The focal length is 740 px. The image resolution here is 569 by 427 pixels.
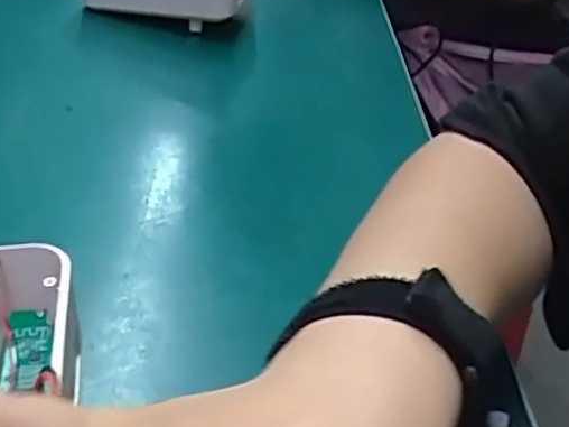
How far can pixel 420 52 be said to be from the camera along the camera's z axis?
795 mm

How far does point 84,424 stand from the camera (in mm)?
176

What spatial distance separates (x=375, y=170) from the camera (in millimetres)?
810

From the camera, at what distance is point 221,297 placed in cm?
78.9

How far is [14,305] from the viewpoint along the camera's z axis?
273mm

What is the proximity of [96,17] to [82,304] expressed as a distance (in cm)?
29.6

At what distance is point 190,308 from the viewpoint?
784 millimetres

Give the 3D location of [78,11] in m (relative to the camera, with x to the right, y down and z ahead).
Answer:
(-0.166, -0.163, 0.588)

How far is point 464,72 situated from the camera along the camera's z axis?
2.585ft

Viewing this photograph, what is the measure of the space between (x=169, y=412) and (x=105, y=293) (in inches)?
22.97

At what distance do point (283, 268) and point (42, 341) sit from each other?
545 mm

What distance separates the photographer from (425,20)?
0.801 meters

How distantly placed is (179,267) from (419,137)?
292mm

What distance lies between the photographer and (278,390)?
183 mm

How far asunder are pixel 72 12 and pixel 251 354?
423 mm

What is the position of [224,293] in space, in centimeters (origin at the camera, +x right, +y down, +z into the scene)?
(-6.5, 8.5, 78.8)

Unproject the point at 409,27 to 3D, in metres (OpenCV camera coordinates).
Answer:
(0.134, -0.200, 0.810)

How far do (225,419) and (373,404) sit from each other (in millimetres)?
37
